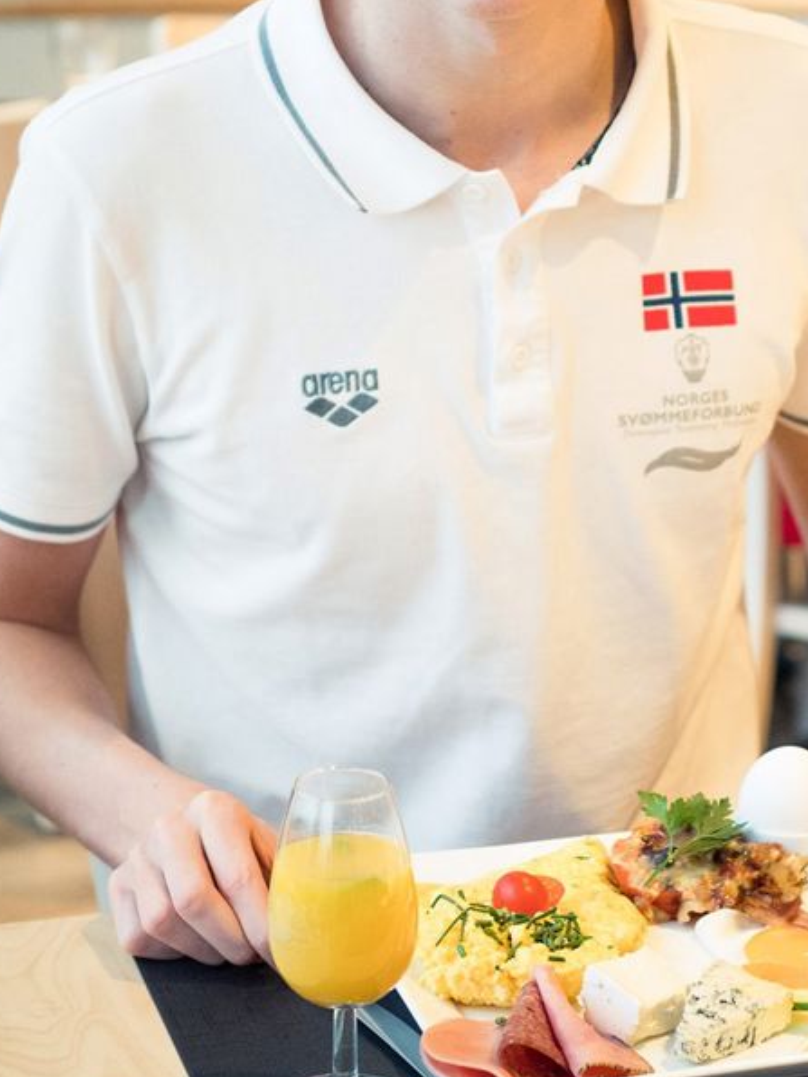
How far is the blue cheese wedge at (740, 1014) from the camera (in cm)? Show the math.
Edge pixels: (679, 1017), (792, 1017)
Real size ≈ 5.3 cm
Size in the image = 792 − 679 = 113 px
Focal length ≈ 2400 px
Distance = focal length × real size / size in the image = 2400 × 5.3 / 113 = 112.6 cm
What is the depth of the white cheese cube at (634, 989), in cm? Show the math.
Edge pixels: (585, 1016), (686, 978)
Real size ≈ 5.1 cm
Size in the image = √((686 − 585)² + (1016 − 978)²) = 108 px
Distance = focal length × real size / size in the image = 2400 × 5.1 / 108 = 113.3 cm
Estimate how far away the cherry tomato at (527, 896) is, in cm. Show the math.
Edge pixels: (493, 884), (560, 902)
Real size ≈ 3.5 cm
Size in the image = √((560 − 493)² + (902 − 884)²) = 69 px
Distance = focal length × real size / size in the image = 2400 × 3.5 / 69 = 121.7 cm
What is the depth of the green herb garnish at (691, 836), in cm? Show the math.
Edge pixels: (649, 837), (744, 837)
Real size ≈ 5.1 cm
Size in the image = 744 − 649 = 95 px
Distance = focal length × real size / size in the image = 2400 × 5.1 / 95 = 128.8 cm
